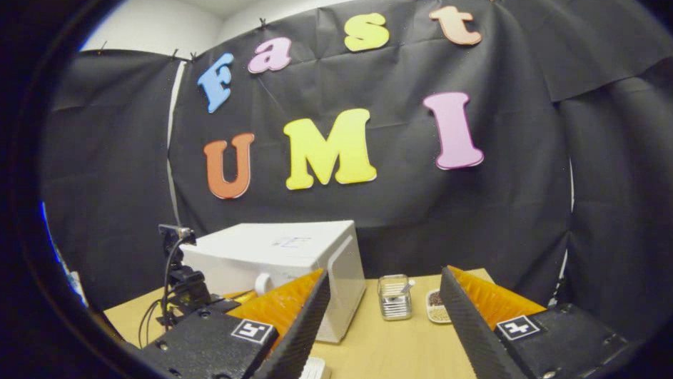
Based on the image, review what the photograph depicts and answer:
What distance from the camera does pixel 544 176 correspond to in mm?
519

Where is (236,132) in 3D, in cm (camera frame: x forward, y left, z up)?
(93.7, 46.5, 28.4)

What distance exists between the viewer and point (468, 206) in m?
0.651

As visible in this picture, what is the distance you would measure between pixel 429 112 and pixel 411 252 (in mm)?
554

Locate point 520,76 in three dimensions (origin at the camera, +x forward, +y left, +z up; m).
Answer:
(0.510, -0.634, 0.465)

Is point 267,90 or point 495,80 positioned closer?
point 495,80

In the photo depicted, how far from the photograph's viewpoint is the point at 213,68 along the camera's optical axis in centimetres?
93.8

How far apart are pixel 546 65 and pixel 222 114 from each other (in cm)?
139.7

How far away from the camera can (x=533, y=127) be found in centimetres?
52.1

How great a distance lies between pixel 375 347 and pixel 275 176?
0.757 metres

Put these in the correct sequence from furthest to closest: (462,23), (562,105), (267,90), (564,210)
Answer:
(267,90) → (462,23) → (564,210) → (562,105)

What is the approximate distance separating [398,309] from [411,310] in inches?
1.25

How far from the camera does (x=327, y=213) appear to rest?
835 millimetres

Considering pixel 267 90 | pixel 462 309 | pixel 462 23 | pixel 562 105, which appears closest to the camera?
pixel 462 309

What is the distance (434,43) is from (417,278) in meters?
0.965

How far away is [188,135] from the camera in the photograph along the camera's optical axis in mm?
988

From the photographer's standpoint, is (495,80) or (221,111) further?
(221,111)

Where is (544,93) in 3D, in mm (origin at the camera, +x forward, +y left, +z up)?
(476, -715, 391)

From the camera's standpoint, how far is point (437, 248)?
0.700 meters

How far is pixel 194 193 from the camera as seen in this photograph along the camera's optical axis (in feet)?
3.273

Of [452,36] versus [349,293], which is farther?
[452,36]

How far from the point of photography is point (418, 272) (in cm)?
73.0

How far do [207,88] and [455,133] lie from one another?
1201mm
